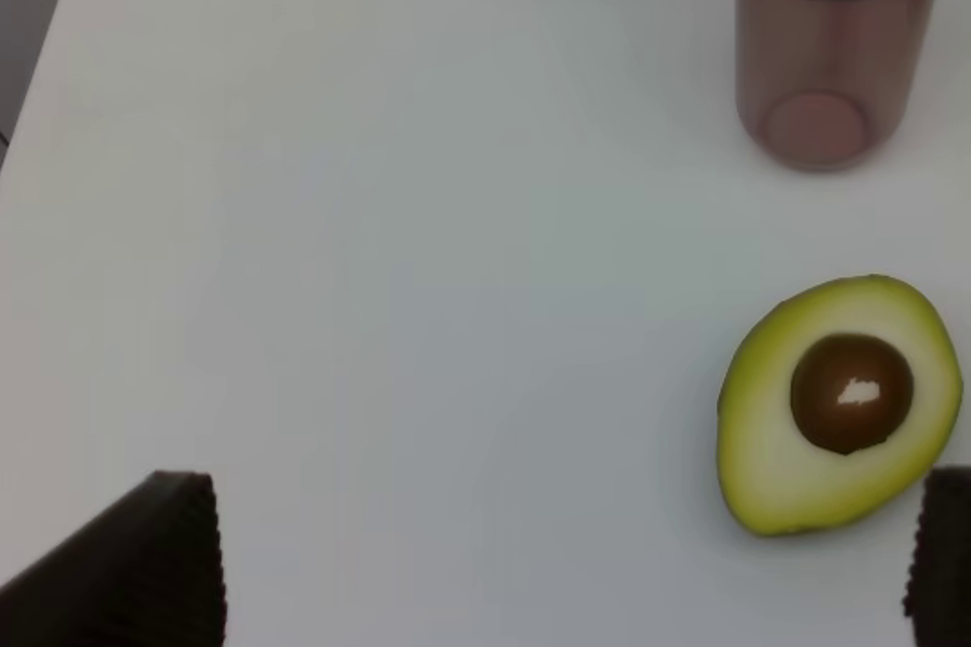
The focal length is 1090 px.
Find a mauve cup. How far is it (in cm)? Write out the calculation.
Position in the image: (840, 17)
Endpoints: (735, 18), (928, 18)
Span in the image = 928 − 735 = 193 px
Actual span ≈ 5.7 cm
Depth = focal length × actual span / span in the image = 1090 × 5.7 / 193 = 32.2 cm
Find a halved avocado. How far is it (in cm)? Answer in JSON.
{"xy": [840, 406], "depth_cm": 28.9}
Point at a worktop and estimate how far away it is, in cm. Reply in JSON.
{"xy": [350, 161], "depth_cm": 41.1}
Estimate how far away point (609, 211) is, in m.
0.386
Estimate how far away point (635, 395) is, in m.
0.345
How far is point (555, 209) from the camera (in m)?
0.389
